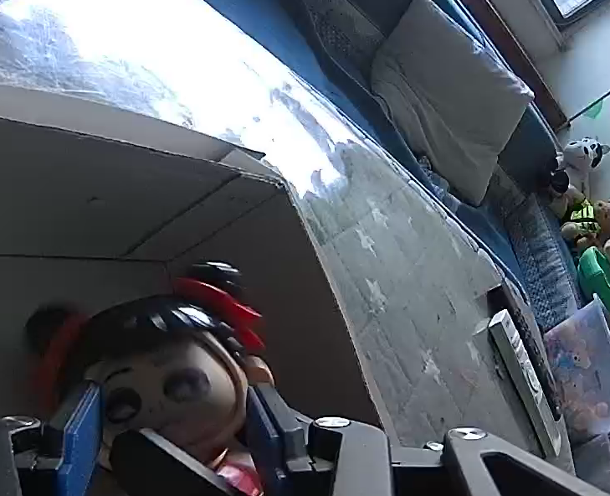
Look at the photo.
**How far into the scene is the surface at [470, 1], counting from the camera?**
~2.285 m.

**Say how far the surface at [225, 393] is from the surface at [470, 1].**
~2.456 m.

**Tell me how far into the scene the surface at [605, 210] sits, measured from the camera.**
~2.280 m.

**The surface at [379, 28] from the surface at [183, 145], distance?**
~1.838 m.

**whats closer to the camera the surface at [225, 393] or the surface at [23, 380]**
The surface at [225, 393].

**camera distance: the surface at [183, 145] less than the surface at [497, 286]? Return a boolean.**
True

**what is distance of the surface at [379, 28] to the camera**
~1.889 m.

